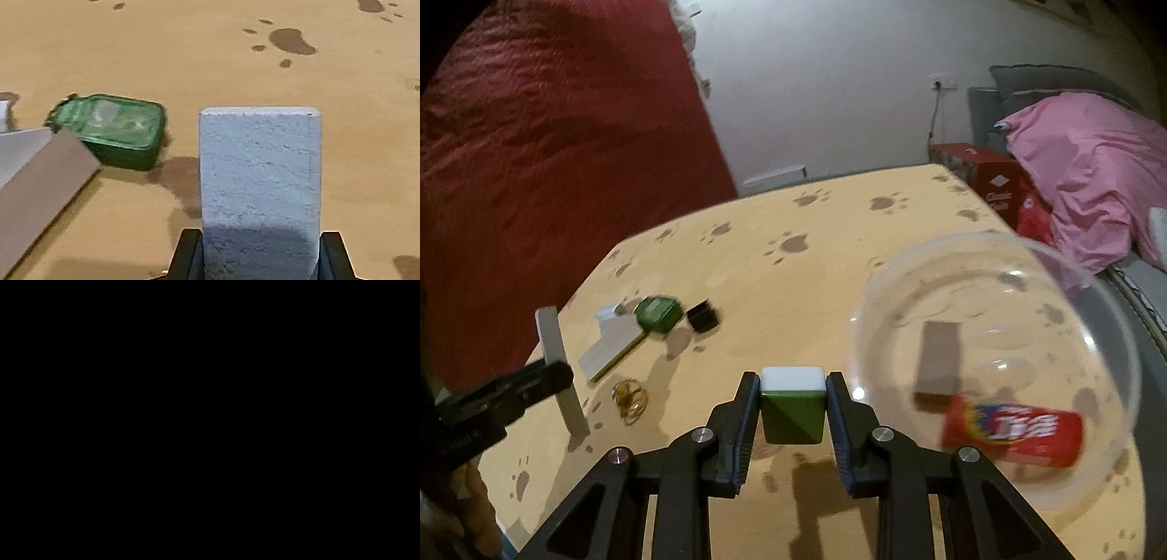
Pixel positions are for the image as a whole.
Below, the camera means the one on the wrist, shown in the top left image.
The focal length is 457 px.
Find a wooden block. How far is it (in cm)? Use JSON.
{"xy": [29, 209], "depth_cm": 19.7}
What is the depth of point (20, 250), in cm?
18.9
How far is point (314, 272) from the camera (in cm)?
10.8
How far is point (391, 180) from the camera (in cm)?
28.5
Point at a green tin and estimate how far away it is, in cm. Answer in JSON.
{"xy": [110, 128], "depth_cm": 25.0}
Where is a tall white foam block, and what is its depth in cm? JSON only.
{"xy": [261, 201], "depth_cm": 10.8}
